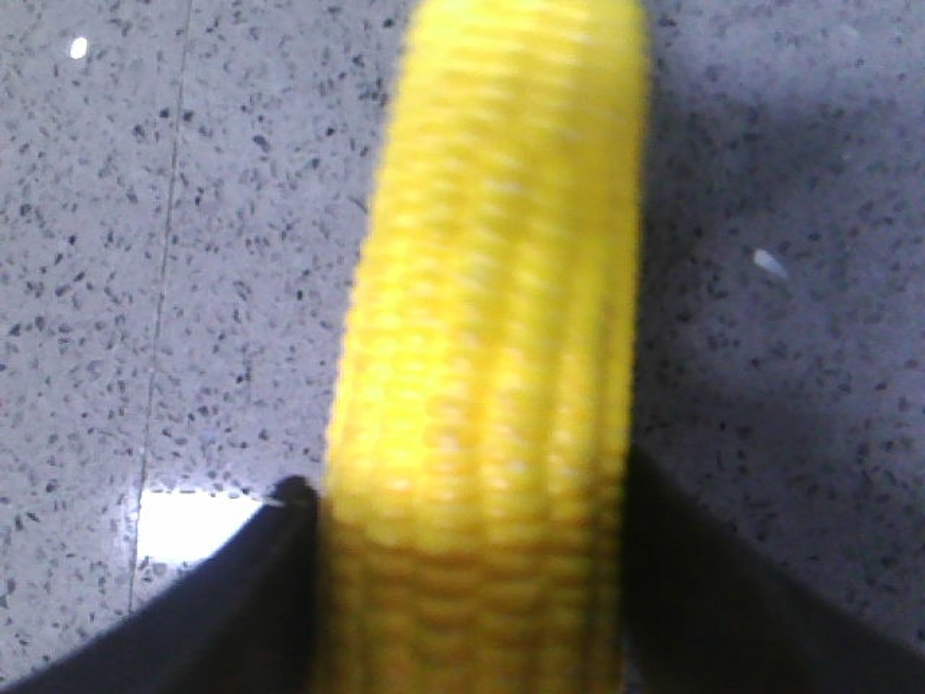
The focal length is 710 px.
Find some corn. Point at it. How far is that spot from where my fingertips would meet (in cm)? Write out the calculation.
Where the fingertips would meet: pixel (476, 525), depth ≈ 11.7 cm
Corn: pixel (480, 425), depth ≈ 9.6 cm
Forward = object depth - fingertip depth = 9.6 - 11.7 = -2.1 cm
Right of the fingertips ≈ 0.0 cm
Down from the fingertips ≈ -1.9 cm
Straight-line distance = √(forward² + right² + down²) = √((-2.1)² + 0.0² + (-1.9)²) = 2.8 cm
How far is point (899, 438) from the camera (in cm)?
13.8
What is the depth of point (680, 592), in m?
0.099
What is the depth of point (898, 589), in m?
0.136
